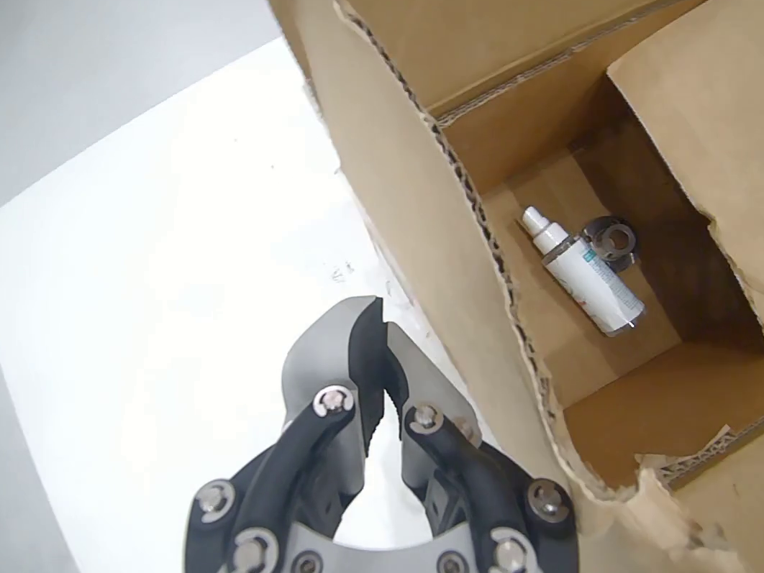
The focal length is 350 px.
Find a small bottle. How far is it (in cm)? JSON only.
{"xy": [571, 260], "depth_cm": 29.8}
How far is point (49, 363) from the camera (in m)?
0.368
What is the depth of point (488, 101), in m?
0.193
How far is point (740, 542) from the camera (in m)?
0.153
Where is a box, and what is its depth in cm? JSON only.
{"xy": [651, 84], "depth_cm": 20.1}
